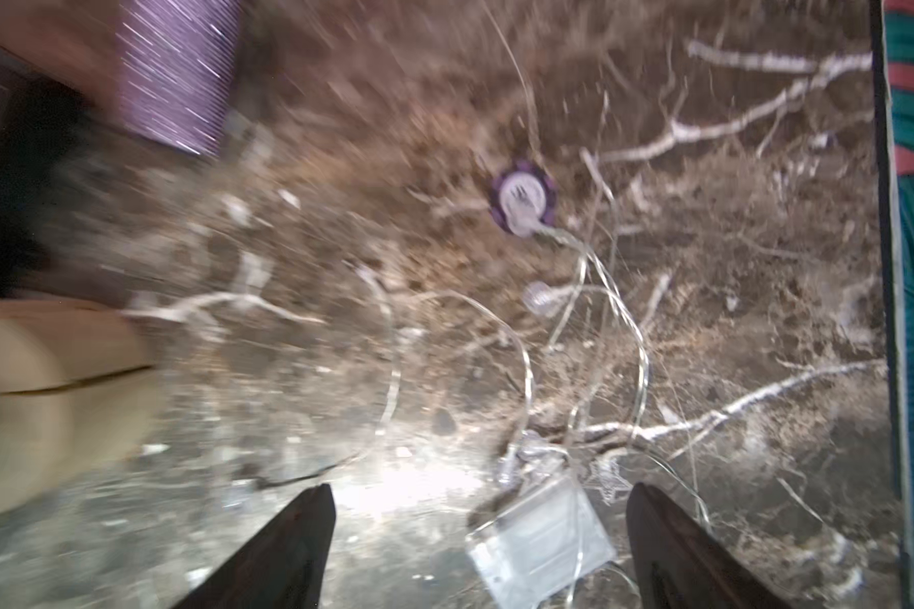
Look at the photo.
- What's the forward offset of the purple poker chip at pixel (523, 189) from the fingertips along the tool axis? No need to be exact.
- 6 in more.
- The distance from the gripper fingertips to the purple glitter microphone at pixel (177, 36) is what? No need to be exact.
- It's 9 in.
- What side-to-side motion aligns the claw with the purple poker chip at pixel (523, 189)? No need to be exact.
- That's 1 in to the right.
